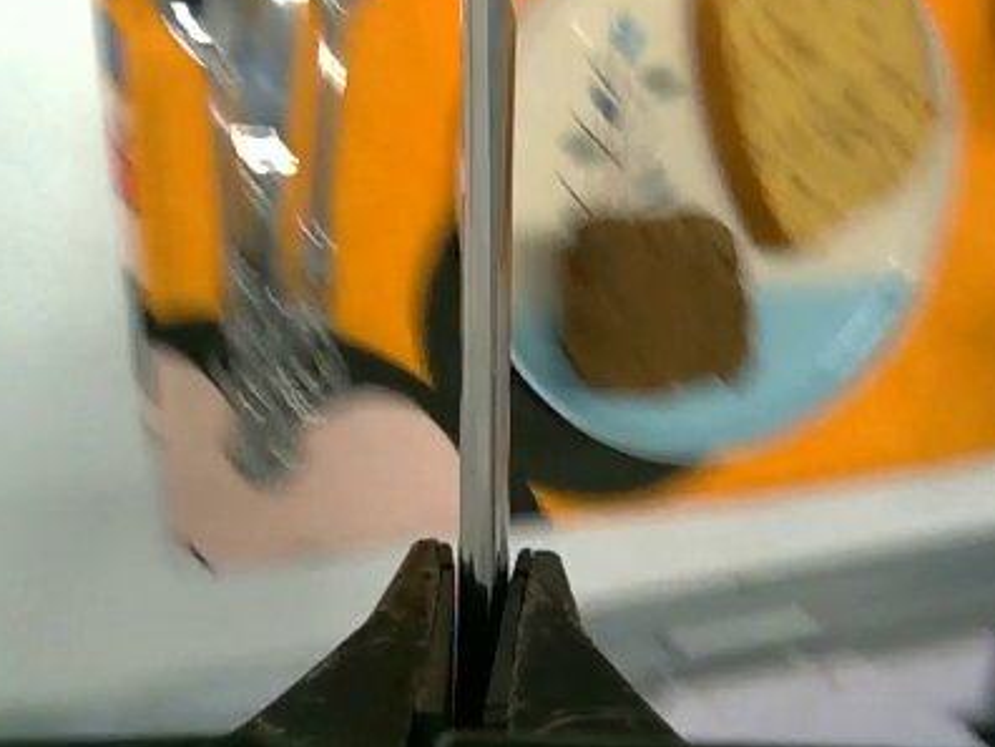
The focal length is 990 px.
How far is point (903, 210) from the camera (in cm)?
40.1
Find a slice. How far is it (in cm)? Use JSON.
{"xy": [810, 33], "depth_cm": 33.7}
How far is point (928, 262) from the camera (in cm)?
41.5
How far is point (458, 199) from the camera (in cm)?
34.2
